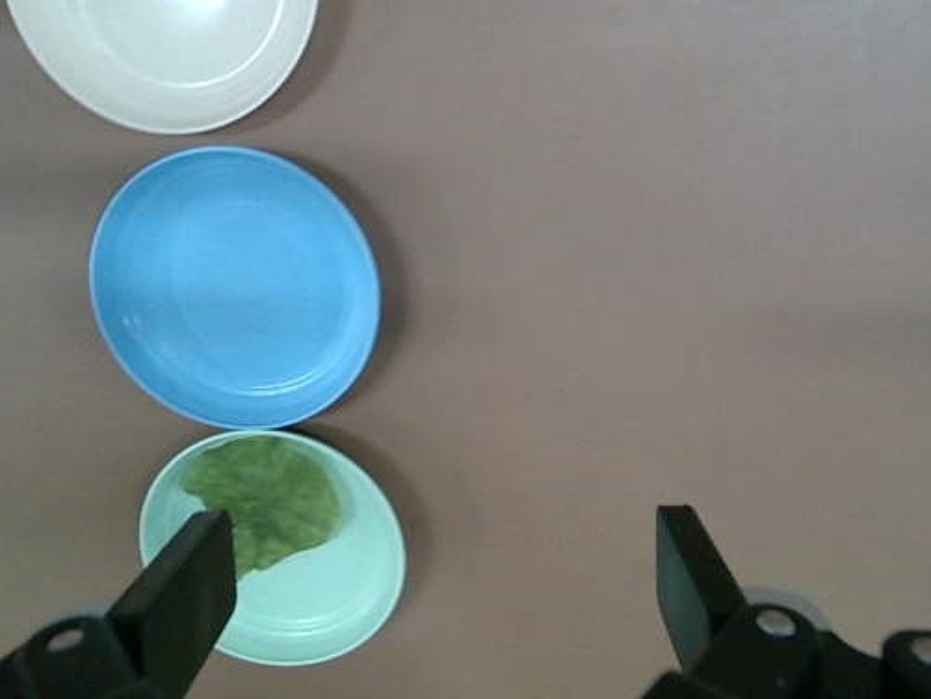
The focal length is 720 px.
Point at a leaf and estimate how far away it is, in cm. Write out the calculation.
Position in the image: (277, 495)
Opposite edges: (237, 439), (289, 554)
Span in the image = sqrt((289 - 237)^2 + (554 - 439)^2) = 126 px
Actual span: about 9.8 cm
Distance = focal length * actual span / span in the image = 720 * 9.8 / 126 = 56.0 cm
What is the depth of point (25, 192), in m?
0.502
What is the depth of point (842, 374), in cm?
49.5
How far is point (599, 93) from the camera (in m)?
0.461
